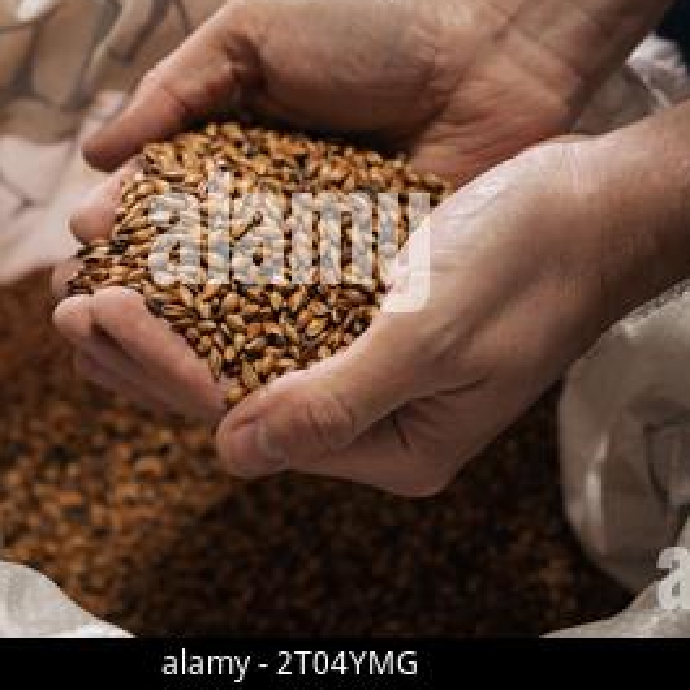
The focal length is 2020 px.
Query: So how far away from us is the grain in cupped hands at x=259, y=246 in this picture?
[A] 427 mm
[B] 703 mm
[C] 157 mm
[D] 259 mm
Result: [B]
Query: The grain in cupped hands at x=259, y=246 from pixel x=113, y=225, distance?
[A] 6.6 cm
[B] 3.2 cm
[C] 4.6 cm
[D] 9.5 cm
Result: [A]
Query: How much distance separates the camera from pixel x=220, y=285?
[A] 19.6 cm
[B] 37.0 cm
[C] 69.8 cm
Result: [C]
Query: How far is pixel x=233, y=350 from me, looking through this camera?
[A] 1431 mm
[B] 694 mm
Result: [B]
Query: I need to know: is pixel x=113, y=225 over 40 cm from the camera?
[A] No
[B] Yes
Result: [B]
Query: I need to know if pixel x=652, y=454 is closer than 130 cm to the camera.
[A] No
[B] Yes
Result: [B]
